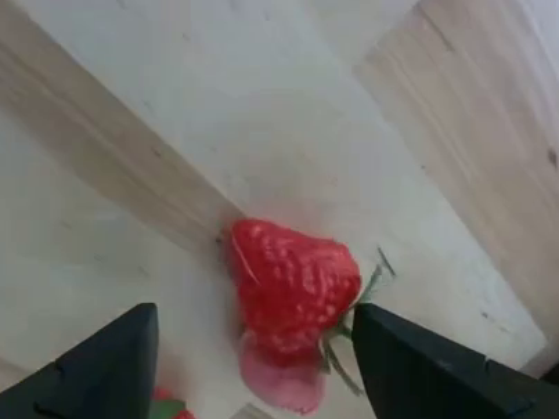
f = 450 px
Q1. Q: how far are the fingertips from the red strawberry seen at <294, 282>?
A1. 1.2 centimetres.

